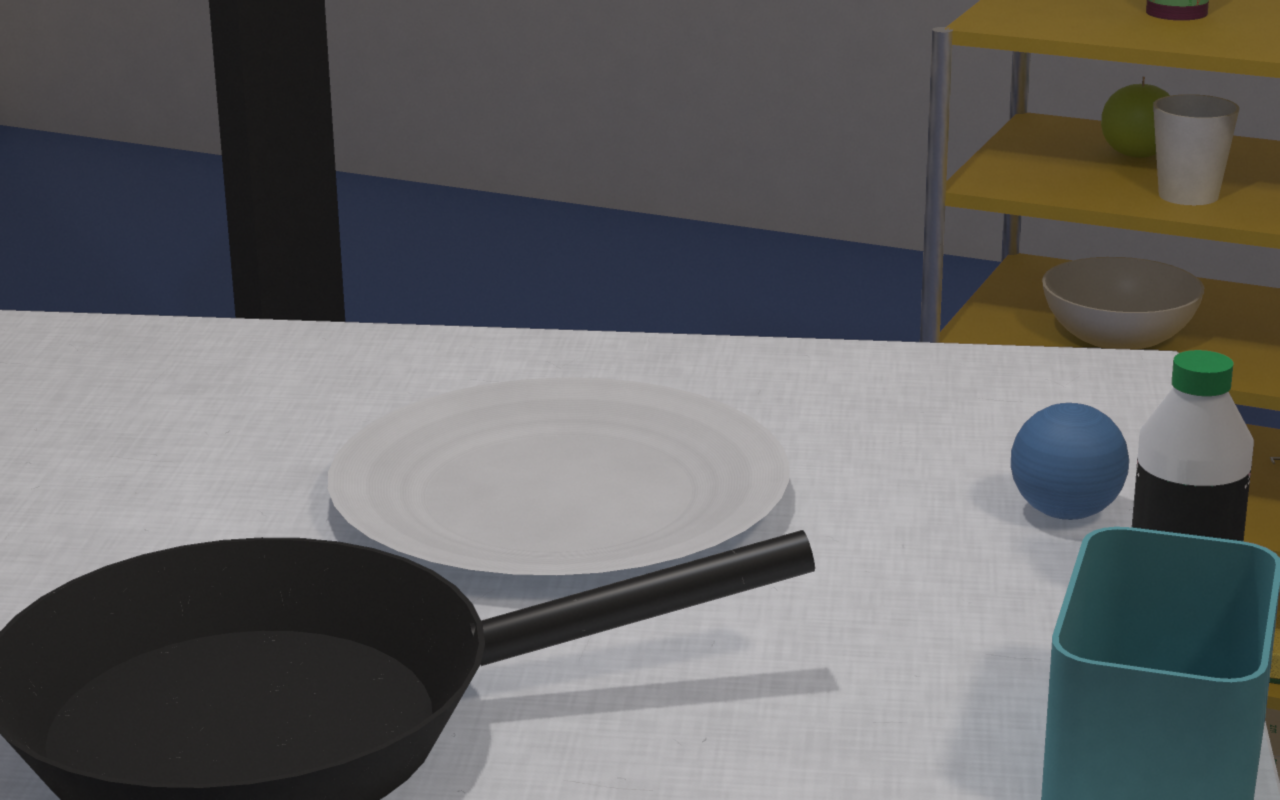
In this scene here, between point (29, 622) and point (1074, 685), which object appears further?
point (29, 622)

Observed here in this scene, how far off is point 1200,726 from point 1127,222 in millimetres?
1442

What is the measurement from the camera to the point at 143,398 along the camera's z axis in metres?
1.53

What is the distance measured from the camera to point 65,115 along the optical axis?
16.732 ft

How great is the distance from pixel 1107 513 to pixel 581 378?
346 millimetres

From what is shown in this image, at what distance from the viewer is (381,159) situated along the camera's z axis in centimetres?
480.5

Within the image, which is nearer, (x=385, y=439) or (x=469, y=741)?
(x=469, y=741)

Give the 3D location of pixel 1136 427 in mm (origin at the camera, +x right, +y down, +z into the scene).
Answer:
(309, 17, 1469)

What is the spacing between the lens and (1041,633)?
123.2cm

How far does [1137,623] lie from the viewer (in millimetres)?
1169

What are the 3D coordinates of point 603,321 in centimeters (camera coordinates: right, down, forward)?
(-6.3, -13.5, 407.6)

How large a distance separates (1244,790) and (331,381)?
0.71m

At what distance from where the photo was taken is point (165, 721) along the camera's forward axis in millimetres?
1152

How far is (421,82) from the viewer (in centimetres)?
469.8

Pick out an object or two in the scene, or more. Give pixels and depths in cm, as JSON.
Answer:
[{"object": "bin", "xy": [1165, 628], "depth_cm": 116.6}]

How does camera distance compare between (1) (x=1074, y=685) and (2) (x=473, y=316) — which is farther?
(2) (x=473, y=316)

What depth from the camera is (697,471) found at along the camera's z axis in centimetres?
140.3

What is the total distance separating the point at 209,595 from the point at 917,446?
45.5cm
